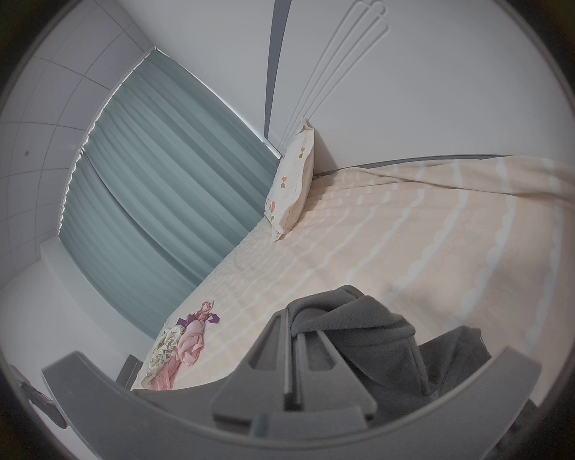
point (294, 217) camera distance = 55cm
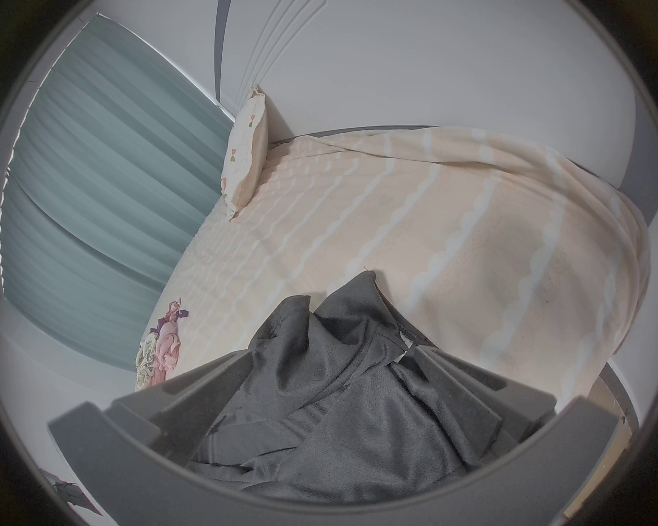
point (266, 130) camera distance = 49cm
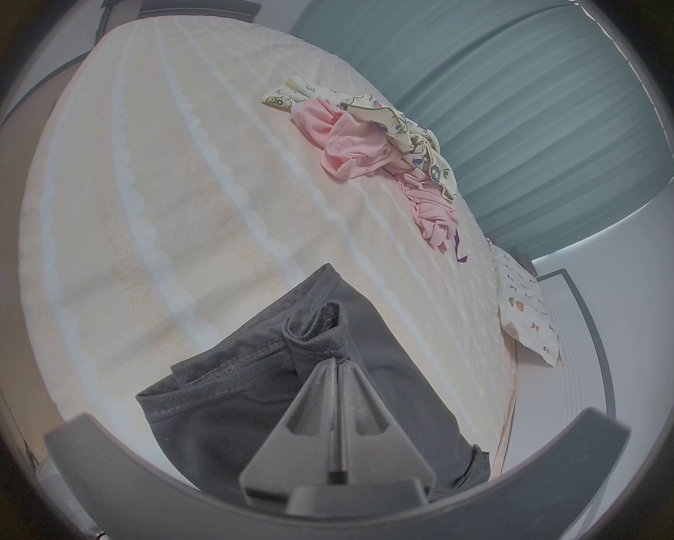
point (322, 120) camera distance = 21cm
